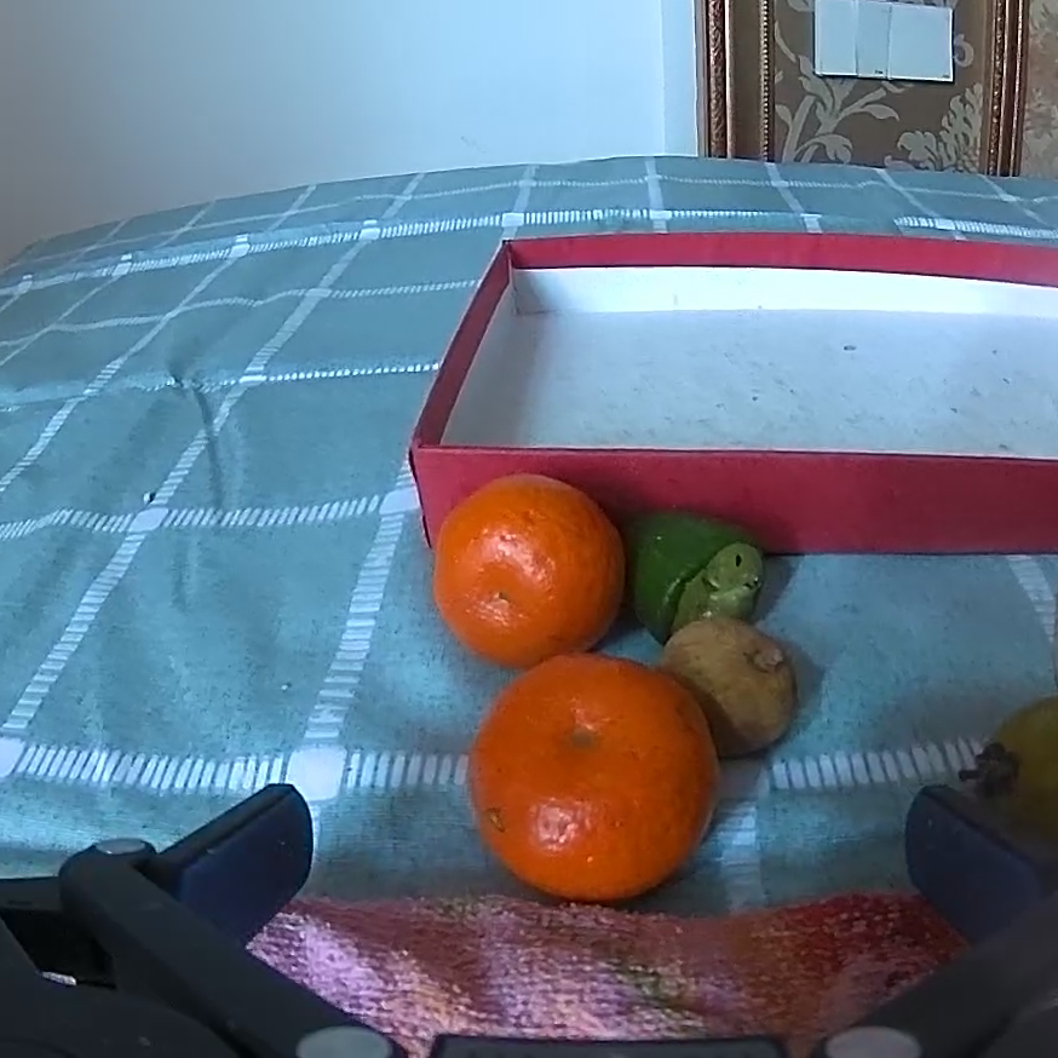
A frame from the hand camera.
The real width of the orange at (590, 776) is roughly 1.7 inches.
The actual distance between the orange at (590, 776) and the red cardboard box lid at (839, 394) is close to 8.3 inches.
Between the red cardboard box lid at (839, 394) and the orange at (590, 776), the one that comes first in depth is the orange.
